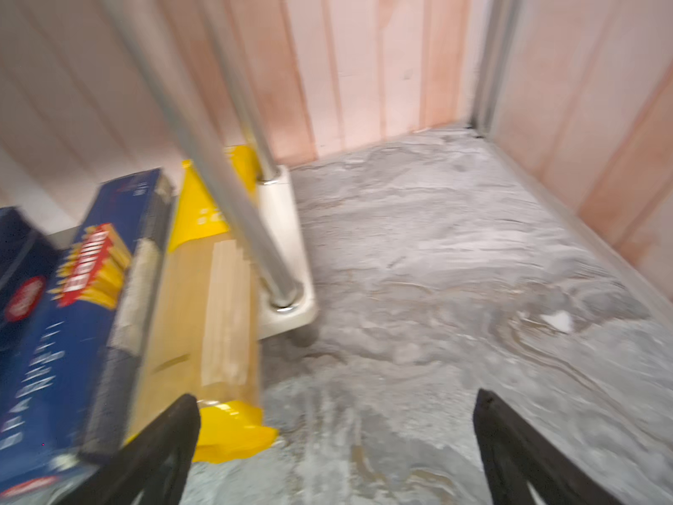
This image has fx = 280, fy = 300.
the narrower blue Barilla pack located at (25, 455) distance along gripper axis (m): 0.02
Image vertical correction to aim the gripper at the narrower blue Barilla pack located at (25, 455): down
side shift to align with the narrower blue Barilla pack located at (25, 455) (m; count left as positive): 0.16
